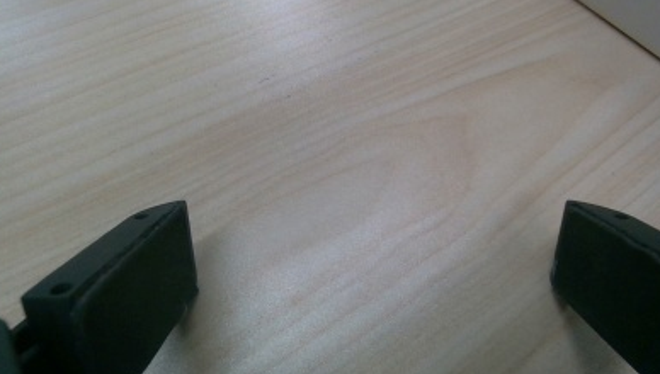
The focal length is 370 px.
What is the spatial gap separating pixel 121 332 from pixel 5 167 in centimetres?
10.1

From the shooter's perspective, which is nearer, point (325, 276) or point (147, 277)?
point (147, 277)

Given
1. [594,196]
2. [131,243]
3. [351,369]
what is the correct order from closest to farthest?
[131,243], [351,369], [594,196]

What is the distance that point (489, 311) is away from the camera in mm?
107

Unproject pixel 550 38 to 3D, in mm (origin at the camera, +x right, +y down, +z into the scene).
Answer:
(95, -64, 157)

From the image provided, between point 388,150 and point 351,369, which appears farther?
point 388,150

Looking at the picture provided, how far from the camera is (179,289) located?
8.2cm

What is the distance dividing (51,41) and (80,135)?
5.1 centimetres

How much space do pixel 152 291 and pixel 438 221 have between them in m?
0.085

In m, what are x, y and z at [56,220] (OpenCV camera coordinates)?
(-0.086, 0.010, 0.117)

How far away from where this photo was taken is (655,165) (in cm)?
13.0

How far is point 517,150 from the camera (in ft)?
0.432

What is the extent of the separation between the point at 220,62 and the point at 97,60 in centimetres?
4.8

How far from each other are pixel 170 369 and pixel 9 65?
13.5 cm

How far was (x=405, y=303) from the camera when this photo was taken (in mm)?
108

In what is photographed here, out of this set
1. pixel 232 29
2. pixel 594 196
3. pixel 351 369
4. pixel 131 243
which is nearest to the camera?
pixel 131 243

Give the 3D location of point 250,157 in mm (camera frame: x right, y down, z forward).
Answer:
(-27, -10, 128)

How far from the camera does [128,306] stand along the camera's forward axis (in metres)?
0.065

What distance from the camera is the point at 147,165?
0.413 feet

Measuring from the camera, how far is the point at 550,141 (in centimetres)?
13.3

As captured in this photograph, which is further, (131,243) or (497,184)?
(497,184)

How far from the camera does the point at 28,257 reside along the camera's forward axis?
0.365ft

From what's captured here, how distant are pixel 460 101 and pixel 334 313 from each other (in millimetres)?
92
